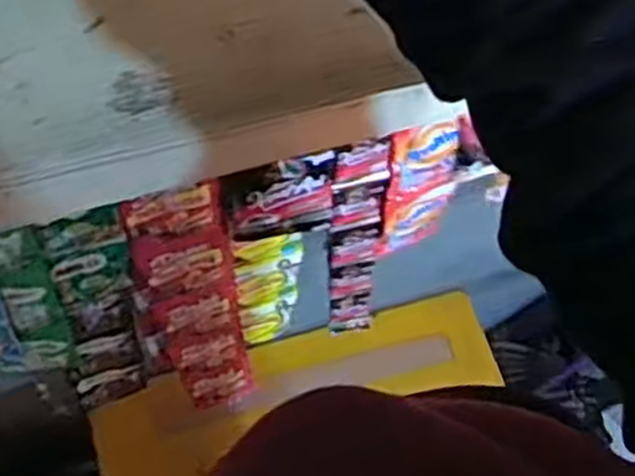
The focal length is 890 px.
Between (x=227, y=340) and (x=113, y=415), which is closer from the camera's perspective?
(x=227, y=340)

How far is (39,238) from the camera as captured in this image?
0.717m

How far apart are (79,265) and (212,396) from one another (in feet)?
1.428

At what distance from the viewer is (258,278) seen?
956 millimetres

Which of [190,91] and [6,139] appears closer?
[6,139]

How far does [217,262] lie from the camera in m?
0.860

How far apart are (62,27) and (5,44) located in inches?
1.16

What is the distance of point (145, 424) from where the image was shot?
5.255 ft

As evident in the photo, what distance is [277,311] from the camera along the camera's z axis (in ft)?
3.489

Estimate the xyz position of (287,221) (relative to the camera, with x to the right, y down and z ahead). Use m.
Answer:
(-0.027, -0.015, 0.794)

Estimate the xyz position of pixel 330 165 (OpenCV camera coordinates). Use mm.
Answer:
(11, -60, 732)

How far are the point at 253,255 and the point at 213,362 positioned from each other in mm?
241

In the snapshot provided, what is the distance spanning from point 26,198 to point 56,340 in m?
0.456

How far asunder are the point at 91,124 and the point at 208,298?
0.498 meters

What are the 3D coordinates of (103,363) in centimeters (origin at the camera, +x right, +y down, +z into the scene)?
(-25.4, 15.0, 107.1)

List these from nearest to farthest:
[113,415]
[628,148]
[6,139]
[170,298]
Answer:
[628,148] < [6,139] < [170,298] < [113,415]

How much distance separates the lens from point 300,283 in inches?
40.82

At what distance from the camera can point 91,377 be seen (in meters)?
1.123

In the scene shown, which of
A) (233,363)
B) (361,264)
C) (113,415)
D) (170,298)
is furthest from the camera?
(113,415)

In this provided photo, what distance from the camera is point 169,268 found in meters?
0.838

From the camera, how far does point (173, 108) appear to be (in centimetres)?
44.3

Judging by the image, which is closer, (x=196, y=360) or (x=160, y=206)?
(x=160, y=206)

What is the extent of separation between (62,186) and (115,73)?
0.206ft
